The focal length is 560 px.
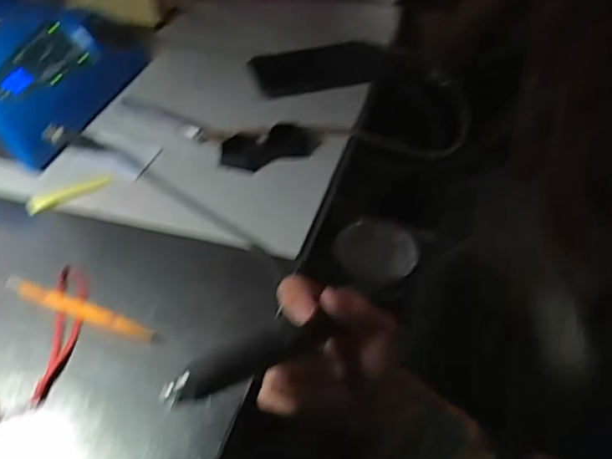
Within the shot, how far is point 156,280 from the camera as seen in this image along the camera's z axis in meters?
0.432

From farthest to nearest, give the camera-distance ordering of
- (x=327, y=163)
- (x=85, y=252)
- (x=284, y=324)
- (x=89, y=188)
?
(x=327, y=163) → (x=89, y=188) → (x=85, y=252) → (x=284, y=324)

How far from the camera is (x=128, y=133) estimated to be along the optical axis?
56.8 centimetres

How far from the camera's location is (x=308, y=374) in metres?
0.344

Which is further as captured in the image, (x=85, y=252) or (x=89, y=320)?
(x=85, y=252)

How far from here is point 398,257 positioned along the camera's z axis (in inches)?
23.28

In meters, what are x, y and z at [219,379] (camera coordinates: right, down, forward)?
(-0.046, 0.080, 0.295)

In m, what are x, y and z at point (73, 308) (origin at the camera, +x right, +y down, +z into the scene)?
(-0.165, 0.056, 0.386)

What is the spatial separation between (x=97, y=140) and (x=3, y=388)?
0.928 feet

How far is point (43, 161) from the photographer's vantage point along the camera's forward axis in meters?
0.519

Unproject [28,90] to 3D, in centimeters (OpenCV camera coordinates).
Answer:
(-26.9, -13.4, 53.0)

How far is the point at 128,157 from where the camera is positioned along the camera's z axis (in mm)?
526

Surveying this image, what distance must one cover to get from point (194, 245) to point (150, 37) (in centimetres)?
39.4

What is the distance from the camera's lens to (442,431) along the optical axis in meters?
0.400

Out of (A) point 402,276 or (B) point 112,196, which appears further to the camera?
(A) point 402,276

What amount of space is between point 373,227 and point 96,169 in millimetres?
290

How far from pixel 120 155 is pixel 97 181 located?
3.6 centimetres

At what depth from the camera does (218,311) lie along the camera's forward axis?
40.4cm

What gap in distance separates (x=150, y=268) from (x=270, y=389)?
6.06 inches

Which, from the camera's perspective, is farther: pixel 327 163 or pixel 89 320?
pixel 327 163

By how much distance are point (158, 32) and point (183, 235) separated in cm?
38.4

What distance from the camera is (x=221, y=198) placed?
54.3 cm

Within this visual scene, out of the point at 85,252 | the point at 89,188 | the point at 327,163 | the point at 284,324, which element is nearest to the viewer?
the point at 284,324
